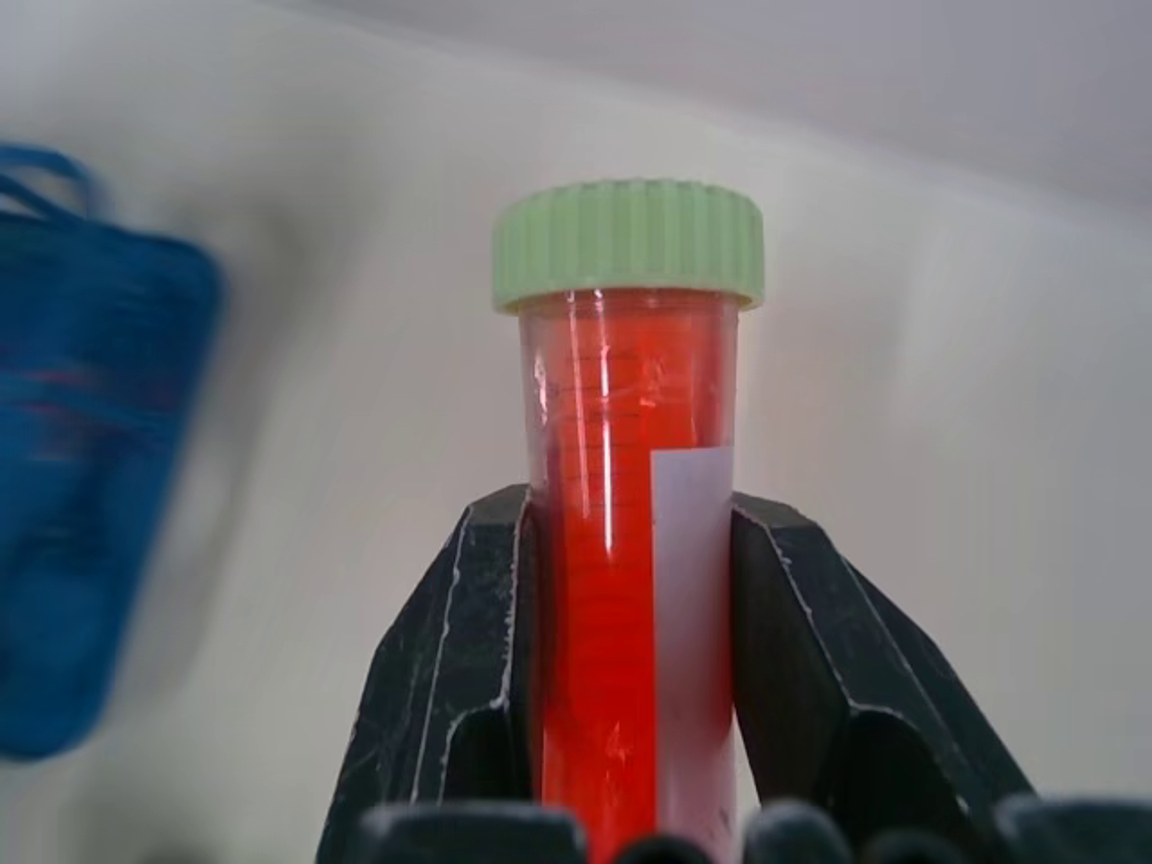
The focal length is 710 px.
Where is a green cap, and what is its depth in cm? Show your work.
Location: (614, 233)
Edges: (494, 247), (762, 241)
Apparent size = √((762 - 494)² + (247 - 241)²) = 268 px
True size ≈ 3.2 cm
Depth = focal length · true size / apparent size = 710 · 3.2 / 268 = 8.5 cm
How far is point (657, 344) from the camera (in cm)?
8.0
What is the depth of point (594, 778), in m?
0.082
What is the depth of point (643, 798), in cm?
8.1
